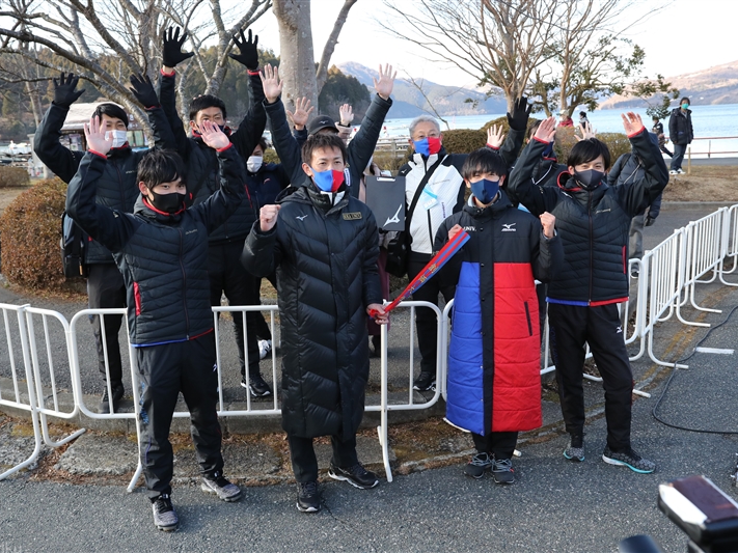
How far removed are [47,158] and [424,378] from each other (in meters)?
3.03

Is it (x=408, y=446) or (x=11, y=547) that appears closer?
(x=11, y=547)

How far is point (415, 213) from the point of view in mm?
4611

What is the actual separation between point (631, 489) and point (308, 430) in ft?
6.29

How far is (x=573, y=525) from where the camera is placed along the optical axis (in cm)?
332

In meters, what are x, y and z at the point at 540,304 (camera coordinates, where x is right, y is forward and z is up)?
(1.34, 4.92, -0.22)

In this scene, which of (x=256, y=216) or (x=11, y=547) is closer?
(x=11, y=547)

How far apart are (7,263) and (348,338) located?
21.4ft

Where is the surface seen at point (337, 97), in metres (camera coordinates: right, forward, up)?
(-2.23, 44.55, 12.85)

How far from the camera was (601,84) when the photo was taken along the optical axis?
60.3 feet

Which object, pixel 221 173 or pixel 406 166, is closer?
pixel 221 173

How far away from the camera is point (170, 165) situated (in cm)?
328

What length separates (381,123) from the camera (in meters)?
4.09

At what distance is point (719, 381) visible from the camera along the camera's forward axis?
5280 mm

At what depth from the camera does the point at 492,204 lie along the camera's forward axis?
3.67 meters

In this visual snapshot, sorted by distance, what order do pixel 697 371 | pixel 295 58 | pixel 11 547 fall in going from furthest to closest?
pixel 295 58, pixel 697 371, pixel 11 547

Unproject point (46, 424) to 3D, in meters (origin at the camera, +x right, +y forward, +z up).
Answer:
(-2.16, 4.12, -0.99)

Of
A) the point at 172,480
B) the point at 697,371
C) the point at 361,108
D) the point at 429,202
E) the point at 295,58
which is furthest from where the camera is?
the point at 361,108

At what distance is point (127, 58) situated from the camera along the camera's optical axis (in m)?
8.19

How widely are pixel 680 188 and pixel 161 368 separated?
16129mm

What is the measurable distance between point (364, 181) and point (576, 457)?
8.01 feet

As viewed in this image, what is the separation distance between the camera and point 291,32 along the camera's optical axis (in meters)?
7.13

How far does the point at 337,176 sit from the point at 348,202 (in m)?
0.17
